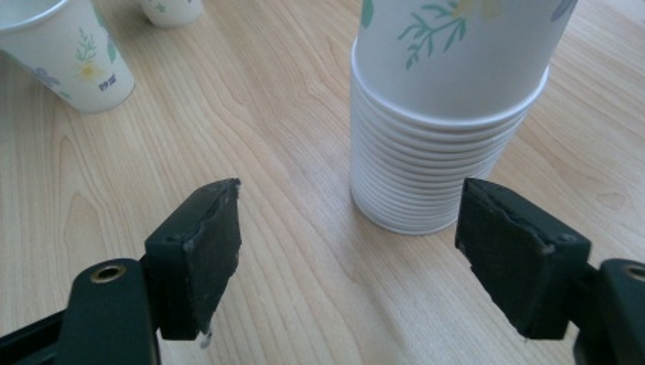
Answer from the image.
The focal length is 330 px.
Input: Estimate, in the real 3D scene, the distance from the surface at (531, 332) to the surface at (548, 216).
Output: about 0.026 meters
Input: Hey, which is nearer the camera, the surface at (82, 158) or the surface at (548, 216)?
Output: the surface at (548, 216)
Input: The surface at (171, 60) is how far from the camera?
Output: about 0.289 meters
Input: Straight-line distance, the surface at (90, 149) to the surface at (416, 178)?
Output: about 0.235 meters
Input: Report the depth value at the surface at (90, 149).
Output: about 0.242 meters
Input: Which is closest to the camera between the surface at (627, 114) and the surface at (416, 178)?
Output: the surface at (416, 178)
